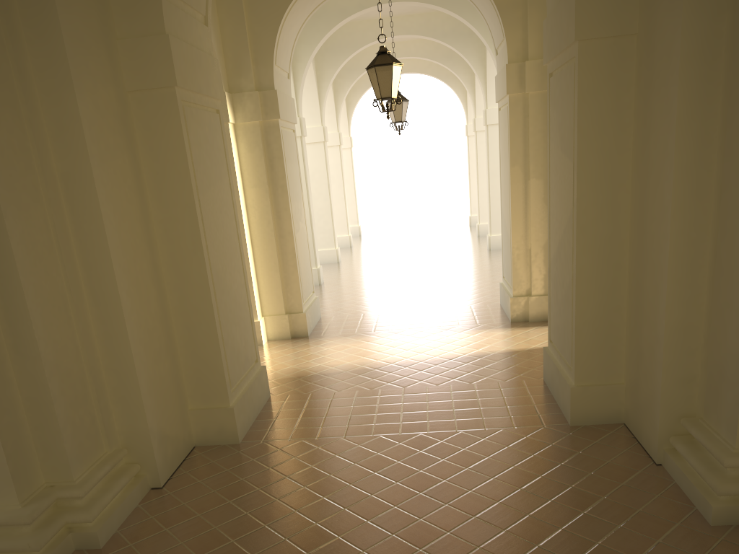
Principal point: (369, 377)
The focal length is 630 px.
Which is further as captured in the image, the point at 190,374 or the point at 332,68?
the point at 332,68

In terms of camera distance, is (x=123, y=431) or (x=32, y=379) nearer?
(x=32, y=379)

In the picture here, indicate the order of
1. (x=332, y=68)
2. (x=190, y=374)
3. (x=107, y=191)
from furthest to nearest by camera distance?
(x=332, y=68)
(x=190, y=374)
(x=107, y=191)

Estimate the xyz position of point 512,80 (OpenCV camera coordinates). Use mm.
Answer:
(2172, -4511, 9583)

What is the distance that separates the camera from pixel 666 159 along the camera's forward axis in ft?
16.1

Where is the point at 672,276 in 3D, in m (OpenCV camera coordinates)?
(2.41, -0.81, 5.03)

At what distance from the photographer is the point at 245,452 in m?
6.63

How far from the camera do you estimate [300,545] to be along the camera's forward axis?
4865 millimetres

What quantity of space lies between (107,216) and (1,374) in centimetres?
155

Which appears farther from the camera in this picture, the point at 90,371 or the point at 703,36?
the point at 90,371

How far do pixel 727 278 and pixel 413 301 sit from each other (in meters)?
8.76

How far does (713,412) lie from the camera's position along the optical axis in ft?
16.4

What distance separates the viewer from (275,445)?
22.1 ft

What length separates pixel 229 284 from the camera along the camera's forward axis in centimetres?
700

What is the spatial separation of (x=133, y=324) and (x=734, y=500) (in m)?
5.08

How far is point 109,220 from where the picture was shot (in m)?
5.34

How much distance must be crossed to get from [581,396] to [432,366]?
9.11 ft

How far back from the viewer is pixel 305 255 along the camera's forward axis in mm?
11572

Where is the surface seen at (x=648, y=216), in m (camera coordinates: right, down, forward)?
(2.37, -1.38, 5.37)

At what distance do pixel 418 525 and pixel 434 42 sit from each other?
800 inches

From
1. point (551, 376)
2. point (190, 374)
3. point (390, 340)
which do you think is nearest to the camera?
point (190, 374)

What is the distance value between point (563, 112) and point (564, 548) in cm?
414

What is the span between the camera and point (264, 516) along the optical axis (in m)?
5.34
